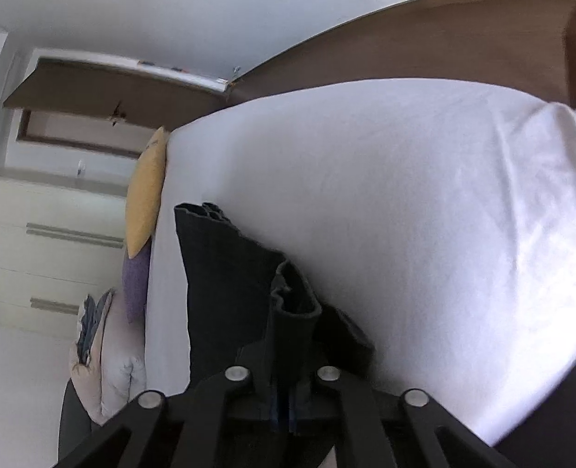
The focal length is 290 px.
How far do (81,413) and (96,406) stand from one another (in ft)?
2.586

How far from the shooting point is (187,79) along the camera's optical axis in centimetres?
296.0

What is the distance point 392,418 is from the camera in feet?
0.205

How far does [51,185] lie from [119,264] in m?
1.233

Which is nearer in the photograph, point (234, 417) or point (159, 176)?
point (234, 417)

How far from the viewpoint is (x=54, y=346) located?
7.589 feet

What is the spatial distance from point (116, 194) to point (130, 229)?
2064mm

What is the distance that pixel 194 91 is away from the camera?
118.78 inches

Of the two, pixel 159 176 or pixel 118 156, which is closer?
pixel 159 176

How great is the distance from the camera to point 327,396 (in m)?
0.075

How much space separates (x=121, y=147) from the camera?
10.241 ft

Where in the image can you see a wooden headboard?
[443, 42]

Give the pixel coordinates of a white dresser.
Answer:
[50,237]

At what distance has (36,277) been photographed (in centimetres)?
231.6

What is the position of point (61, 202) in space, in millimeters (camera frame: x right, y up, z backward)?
(-2475, 367, -2420)

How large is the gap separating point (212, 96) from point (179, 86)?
0.435 m

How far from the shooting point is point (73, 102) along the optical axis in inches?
86.86

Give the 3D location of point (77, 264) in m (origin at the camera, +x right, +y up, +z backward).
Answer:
(-2.351, -0.320, -2.562)

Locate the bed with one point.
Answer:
[421, 223]

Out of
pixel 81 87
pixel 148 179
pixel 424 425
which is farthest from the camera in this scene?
pixel 81 87
